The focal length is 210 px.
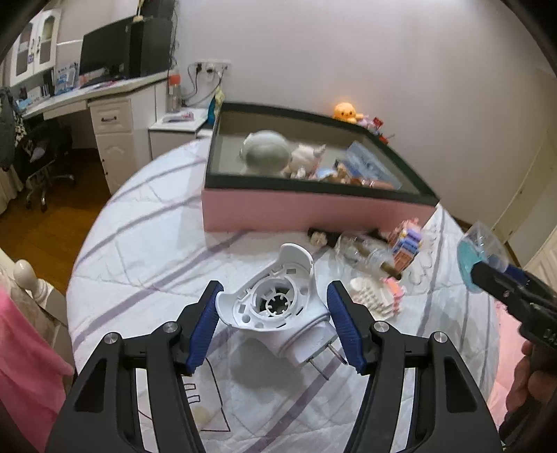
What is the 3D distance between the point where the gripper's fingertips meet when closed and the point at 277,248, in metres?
0.062

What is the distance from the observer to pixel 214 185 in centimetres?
15.8

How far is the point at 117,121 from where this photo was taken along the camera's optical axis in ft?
2.518

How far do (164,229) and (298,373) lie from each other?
0.521ft

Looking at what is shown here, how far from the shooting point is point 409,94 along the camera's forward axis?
41.18 inches

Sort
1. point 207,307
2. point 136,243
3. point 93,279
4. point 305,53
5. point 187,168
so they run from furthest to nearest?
point 305,53, point 187,168, point 136,243, point 93,279, point 207,307

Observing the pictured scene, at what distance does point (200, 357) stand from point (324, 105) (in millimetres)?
1473

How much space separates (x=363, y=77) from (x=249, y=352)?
151.4cm

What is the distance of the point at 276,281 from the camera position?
0.106 m

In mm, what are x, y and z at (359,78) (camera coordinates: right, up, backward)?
(551, 967, -1041)

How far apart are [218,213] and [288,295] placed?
0.333 feet

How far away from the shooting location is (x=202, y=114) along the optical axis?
3.726ft

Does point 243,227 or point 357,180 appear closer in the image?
point 243,227

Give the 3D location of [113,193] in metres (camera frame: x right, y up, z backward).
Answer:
(-1.041, 0.236, -1.099)

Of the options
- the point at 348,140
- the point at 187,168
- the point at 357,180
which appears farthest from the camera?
the point at 348,140

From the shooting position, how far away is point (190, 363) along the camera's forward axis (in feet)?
0.197

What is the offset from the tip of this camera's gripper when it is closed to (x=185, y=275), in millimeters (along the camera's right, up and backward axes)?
(-66, 0, -21)

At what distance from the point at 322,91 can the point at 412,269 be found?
1.329m

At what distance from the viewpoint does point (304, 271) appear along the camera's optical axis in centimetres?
10.6

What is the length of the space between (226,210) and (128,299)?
0.107 meters

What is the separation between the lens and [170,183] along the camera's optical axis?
0.730ft

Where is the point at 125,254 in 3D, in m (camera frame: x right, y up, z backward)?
(-0.124, -0.021, -0.148)

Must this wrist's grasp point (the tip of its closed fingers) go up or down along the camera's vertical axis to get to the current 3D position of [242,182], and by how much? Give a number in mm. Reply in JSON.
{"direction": "up", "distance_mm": 71}

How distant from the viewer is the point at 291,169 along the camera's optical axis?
0.250 m

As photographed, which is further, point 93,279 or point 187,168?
point 187,168

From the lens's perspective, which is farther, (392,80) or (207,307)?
(392,80)

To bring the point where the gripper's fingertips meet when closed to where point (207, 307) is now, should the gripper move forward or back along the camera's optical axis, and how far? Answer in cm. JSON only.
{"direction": "back", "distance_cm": 4.1}
